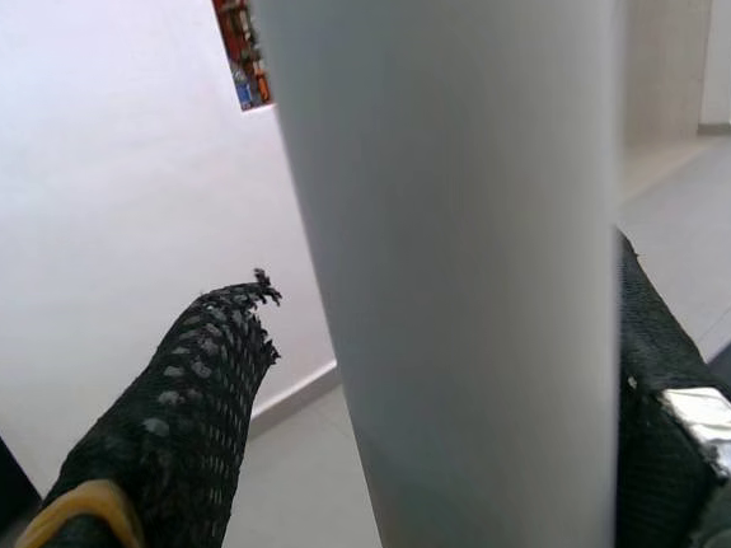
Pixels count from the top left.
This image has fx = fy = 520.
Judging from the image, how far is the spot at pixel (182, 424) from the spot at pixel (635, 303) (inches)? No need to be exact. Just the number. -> 2
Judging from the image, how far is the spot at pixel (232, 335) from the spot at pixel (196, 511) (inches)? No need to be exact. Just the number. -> 1
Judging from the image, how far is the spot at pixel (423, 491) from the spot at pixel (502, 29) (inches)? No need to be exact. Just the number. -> 2
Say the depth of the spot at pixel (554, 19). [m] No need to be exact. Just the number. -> 0.04
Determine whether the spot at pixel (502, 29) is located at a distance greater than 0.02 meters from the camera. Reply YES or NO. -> YES.
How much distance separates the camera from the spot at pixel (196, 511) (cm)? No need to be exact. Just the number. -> 6
